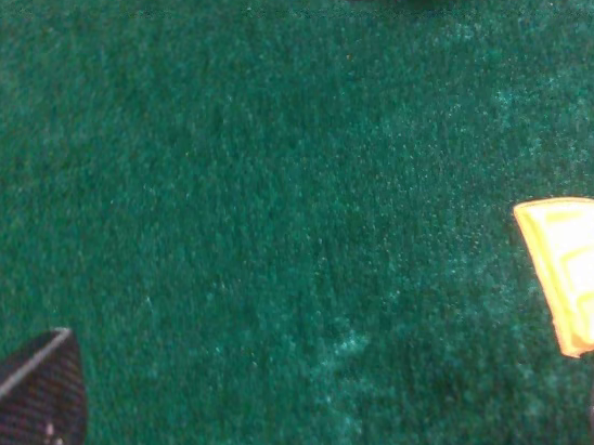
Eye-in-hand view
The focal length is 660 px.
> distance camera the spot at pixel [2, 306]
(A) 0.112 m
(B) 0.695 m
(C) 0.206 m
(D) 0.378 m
D
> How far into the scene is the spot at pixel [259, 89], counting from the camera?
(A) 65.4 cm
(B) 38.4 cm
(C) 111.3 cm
B
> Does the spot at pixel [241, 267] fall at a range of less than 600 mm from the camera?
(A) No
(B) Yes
B
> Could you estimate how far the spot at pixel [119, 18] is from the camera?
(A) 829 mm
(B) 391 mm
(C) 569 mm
B
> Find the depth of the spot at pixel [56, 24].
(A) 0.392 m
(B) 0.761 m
A
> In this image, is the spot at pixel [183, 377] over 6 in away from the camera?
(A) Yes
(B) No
A
